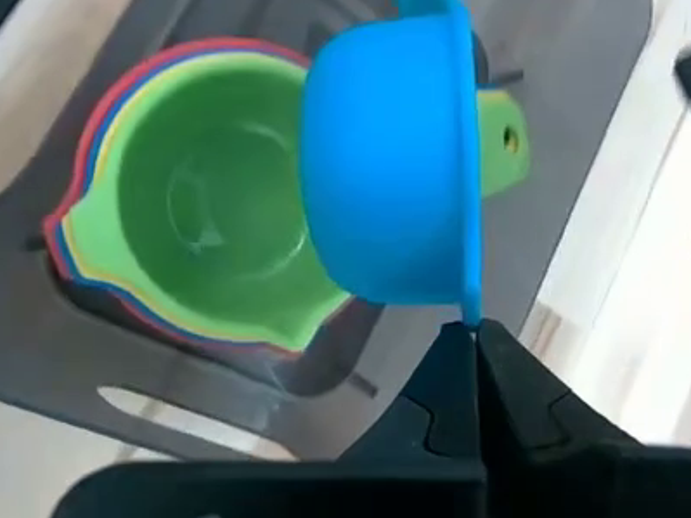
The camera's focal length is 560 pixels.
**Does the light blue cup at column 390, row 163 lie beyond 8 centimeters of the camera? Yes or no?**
yes

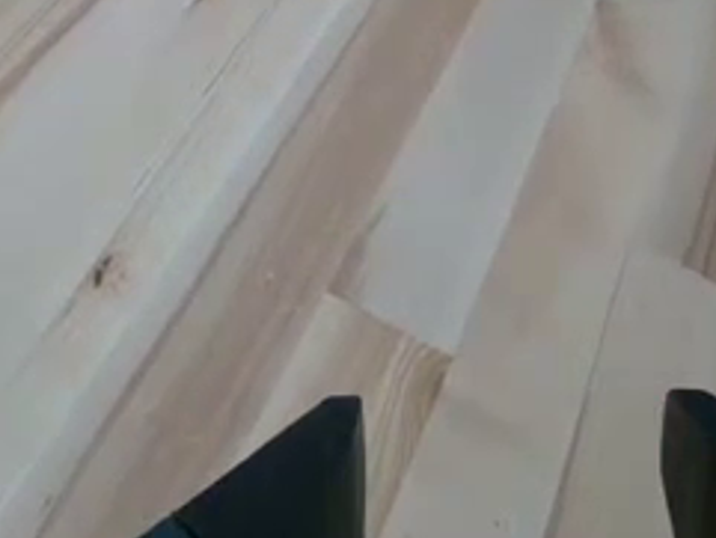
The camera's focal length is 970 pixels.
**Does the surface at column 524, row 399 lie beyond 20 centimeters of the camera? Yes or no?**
yes

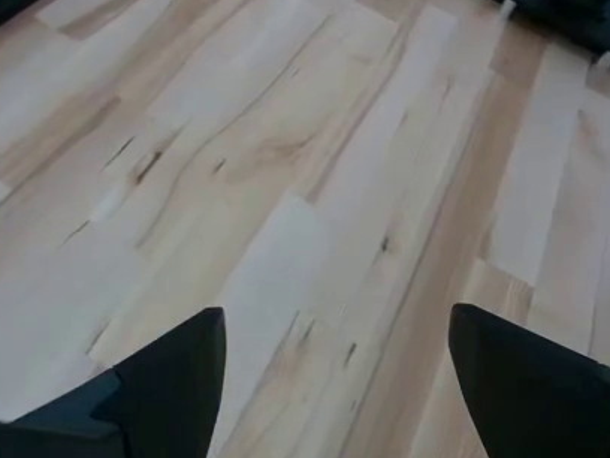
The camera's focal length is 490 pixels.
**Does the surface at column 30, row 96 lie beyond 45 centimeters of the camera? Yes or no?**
no

